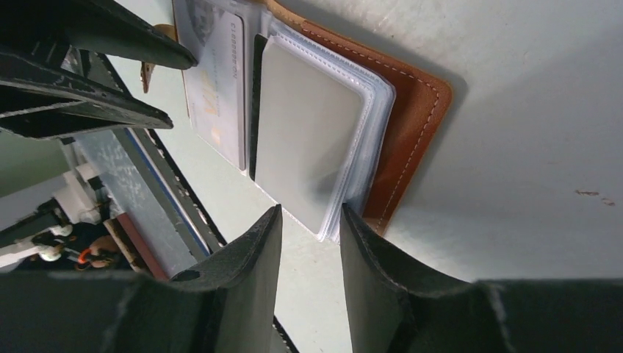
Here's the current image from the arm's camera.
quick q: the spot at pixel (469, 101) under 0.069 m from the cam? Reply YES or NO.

NO

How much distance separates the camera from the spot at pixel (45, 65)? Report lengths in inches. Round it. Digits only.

5

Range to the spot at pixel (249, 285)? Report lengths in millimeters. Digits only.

71

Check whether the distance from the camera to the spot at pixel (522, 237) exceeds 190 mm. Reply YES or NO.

NO

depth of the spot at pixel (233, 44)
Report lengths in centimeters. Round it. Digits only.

14

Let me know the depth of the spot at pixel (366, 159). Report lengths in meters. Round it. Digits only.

0.12

